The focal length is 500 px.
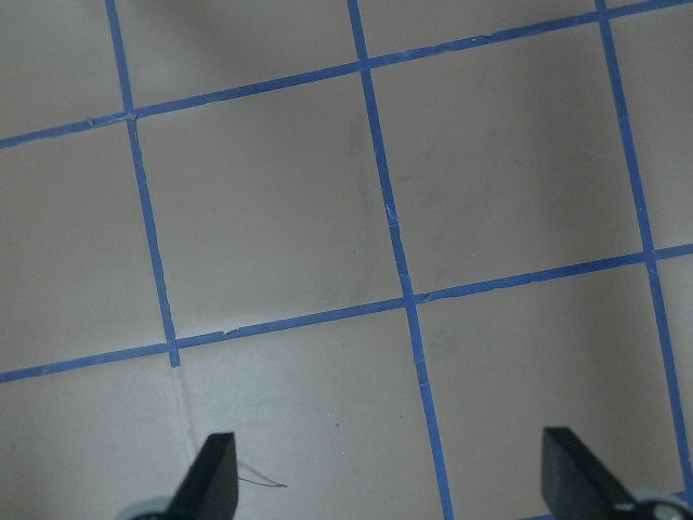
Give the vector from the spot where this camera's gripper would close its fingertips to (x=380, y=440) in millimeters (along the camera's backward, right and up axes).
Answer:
(-345, 20, -123)

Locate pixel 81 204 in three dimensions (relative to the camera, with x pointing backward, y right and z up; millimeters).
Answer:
(-516, -274, 57)

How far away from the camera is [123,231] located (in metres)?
0.514

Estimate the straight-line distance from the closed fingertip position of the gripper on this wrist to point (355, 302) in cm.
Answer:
34.4

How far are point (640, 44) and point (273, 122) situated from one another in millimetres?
366

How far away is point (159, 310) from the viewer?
0.514 meters

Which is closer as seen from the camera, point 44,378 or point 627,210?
point 627,210

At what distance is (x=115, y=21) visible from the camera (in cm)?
51.0

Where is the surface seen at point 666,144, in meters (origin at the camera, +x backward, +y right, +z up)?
(-0.487, 0.308, 0.112)

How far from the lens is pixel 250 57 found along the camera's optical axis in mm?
504

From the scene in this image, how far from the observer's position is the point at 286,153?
0.505 m

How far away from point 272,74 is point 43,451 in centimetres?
45.5

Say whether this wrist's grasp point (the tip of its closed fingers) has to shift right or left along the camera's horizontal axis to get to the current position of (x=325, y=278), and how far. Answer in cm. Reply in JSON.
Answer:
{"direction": "left", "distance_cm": 3.5}

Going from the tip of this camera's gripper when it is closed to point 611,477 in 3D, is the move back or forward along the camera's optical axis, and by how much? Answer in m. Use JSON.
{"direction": "back", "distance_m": 0.044}

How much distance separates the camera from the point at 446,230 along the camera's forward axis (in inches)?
19.62

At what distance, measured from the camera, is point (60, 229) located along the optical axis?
517 mm

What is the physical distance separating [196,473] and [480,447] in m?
0.437

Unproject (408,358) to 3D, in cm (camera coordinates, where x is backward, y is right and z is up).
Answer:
(-50.3, 6.0, -9.8)

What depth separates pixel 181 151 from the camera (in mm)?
510

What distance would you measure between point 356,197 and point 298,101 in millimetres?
113

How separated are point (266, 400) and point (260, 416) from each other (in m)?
0.018

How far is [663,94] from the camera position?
0.486 metres

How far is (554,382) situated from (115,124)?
1.679 ft
